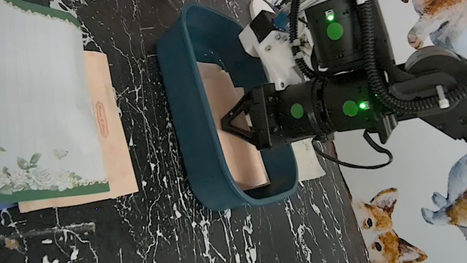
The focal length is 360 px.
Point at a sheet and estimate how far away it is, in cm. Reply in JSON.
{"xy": [17, 147], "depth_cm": 26.0}
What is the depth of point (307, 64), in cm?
39.2
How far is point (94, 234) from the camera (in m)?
0.288
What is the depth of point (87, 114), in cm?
31.9
